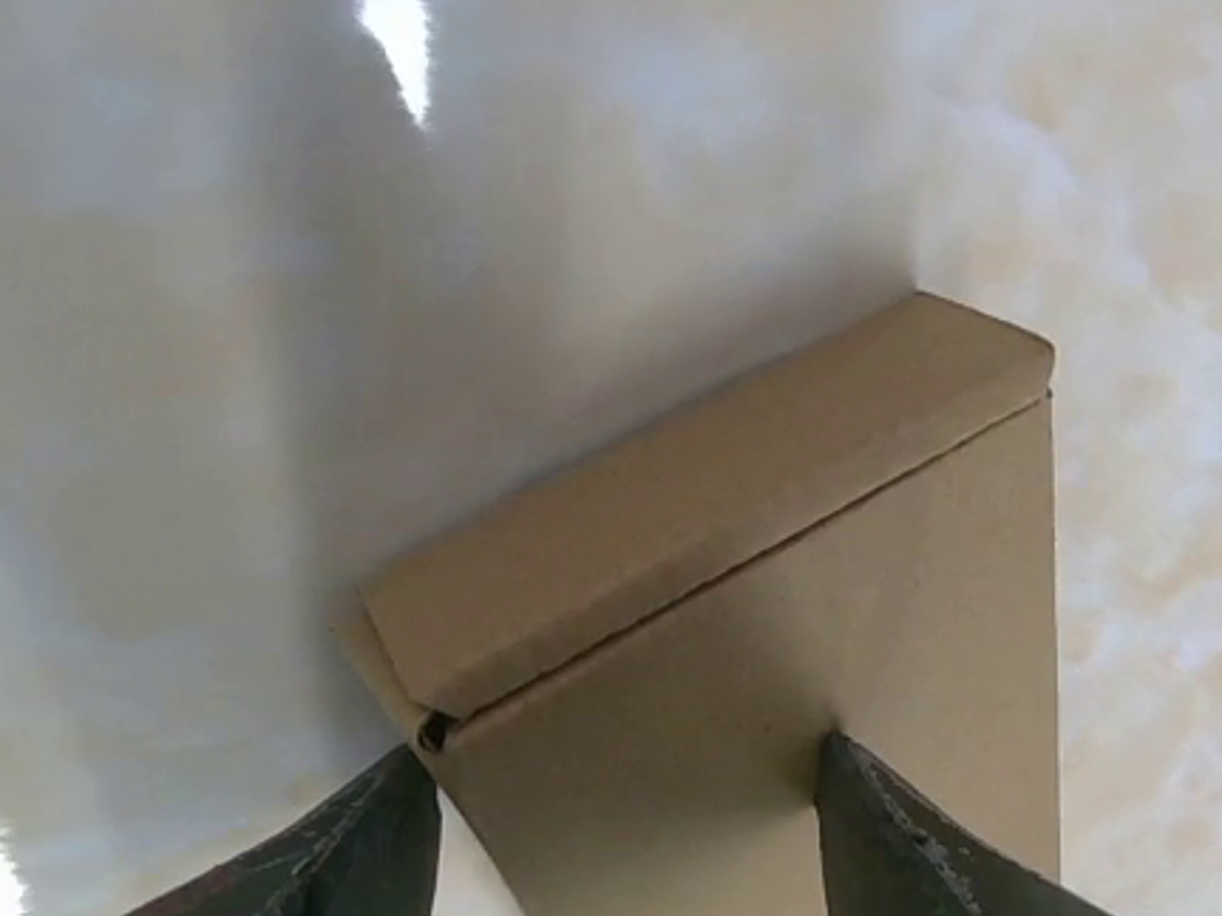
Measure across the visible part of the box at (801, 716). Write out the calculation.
Actual size ≈ 8.2 cm
Edges: (515, 893), (1051, 563)
Size in pixels = √((1051 - 515)² + (893 - 563)²) = 629 px
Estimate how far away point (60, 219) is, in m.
0.10
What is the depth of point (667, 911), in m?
0.15
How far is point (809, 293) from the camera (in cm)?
14.0
